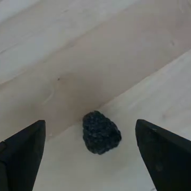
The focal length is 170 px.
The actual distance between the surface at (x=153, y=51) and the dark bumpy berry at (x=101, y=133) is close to 6.8 cm.
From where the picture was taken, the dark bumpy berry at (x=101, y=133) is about 10.9 cm away.
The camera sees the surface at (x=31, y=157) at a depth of 9.5 cm.
